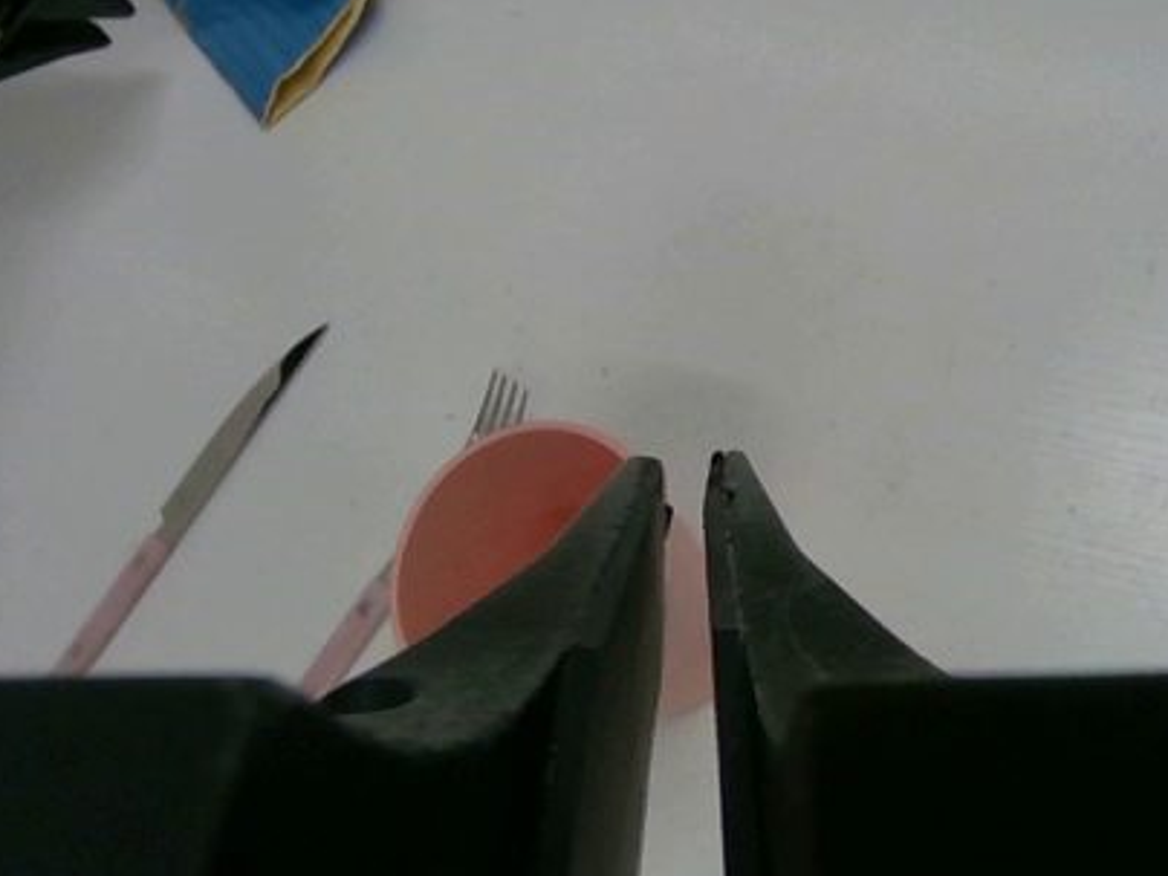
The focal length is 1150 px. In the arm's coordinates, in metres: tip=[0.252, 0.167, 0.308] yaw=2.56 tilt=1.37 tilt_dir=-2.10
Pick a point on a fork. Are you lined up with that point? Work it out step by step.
Fork: pixel (362, 623)
Spot straight below the gripper: (951, 753)
Gap right in the picture ≈ -0.233 m
Gap up in the picture ≈ 0.061 m
Picture right, in the arm's axes = (cos(yaw), sin(yaw)) = (cos(2.56), sin(2.56)) = (-0.836, 0.549)
Picture up, in the arm's axes = (-sin(yaw), cos(yaw)) = (-0.549, -0.836)
Move = gap right × picture right + gap up × picture up = -0.233 × (-0.836, 0.549) + 0.061 × (-0.549, -0.836) = (0.161, -0.179) m
New position = tip + move = (0.252, 0.167) + (0.161, -0.179) = (0.413, -0.012) m
Length of the move = √(0.161² + (-0.179)²) = 0.241 m
Lined up (within 0.02 m)? 0.241 ≥ 0.02, so no
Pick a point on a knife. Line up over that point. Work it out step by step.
Knife: pixel (235, 435)
Spot straight below the gripper: (951, 753)
Gap right in the picture ≈ -0.311 m
Gap up in the picture ≈ 0.152 m
Picture right, in the arm's axes = (cos(yaw), sin(yaw)) = (cos(2.56), sin(2.56)) = (-0.836, 0.549)
Picture up, in the arm's axes = (-sin(yaw), cos(yaw)) = (-0.549, -0.836)
Move = gap right × picture right + gap up × picture up = -0.311 × (-0.836, 0.549) + 0.152 × (-0.549, -0.836) = (0.177, -0.298) m
New position = tip + move = (0.252, 0.167) + (0.177, -0.298) = (0.429, -0.131) m
Length of the move = √(0.177² + (-0.298)²) = 0.347 m
Lined up to begin with (within 0.02 m)? 0.347 ≥ 0.02, so no
